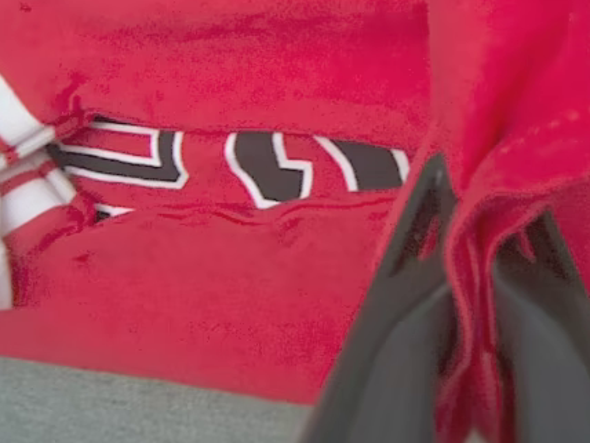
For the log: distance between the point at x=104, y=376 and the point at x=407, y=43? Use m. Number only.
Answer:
0.143
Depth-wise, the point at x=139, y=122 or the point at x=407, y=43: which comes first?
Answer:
point at x=407, y=43
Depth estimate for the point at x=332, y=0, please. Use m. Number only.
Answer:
0.161
